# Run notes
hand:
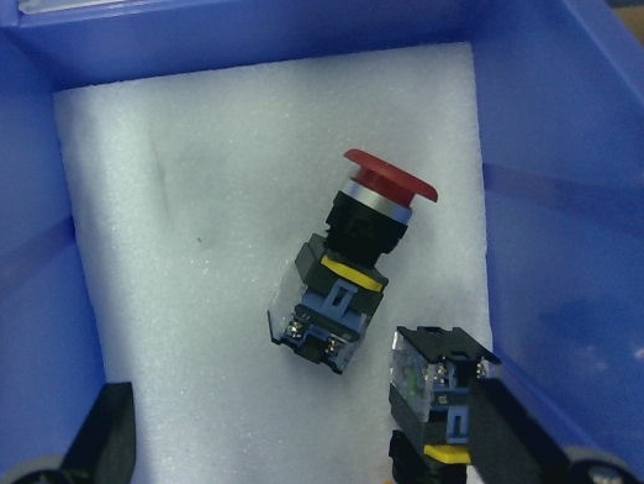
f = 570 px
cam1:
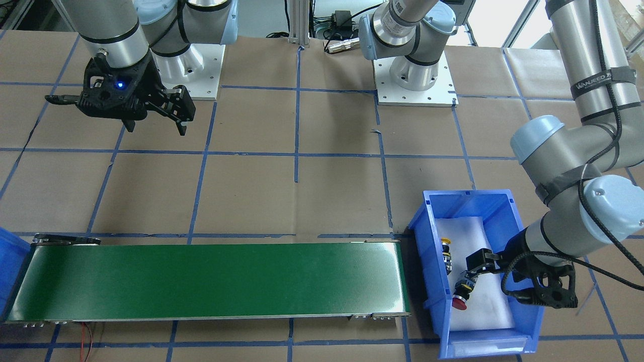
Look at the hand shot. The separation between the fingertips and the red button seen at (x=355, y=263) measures 2.4 inches.
